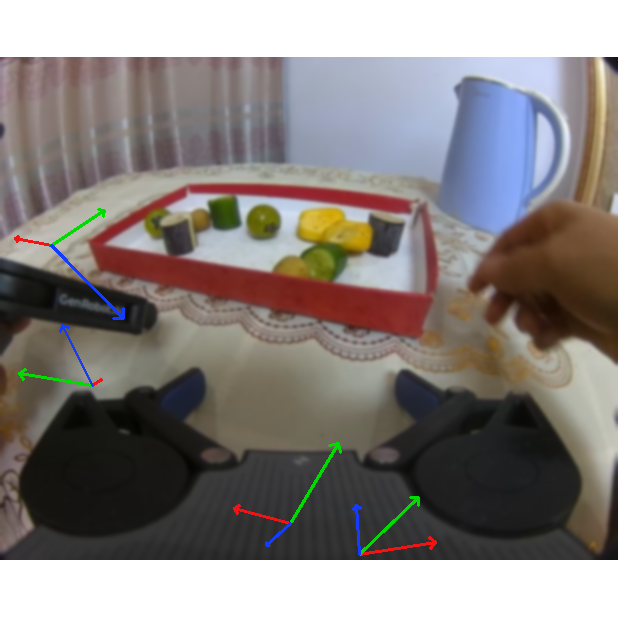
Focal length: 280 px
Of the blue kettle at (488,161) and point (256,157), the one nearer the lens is the blue kettle at (488,161).
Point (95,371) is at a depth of 5.9 in.
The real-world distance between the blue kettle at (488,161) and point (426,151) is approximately 29.8 in.
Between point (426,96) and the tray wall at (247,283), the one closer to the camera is the tray wall at (247,283).
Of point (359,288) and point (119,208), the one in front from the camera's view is point (359,288).
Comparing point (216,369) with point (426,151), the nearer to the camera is point (216,369).
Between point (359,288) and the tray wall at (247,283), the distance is 2.9 in.
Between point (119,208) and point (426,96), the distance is 41.2 in.
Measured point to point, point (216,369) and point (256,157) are 50.2 in apart.
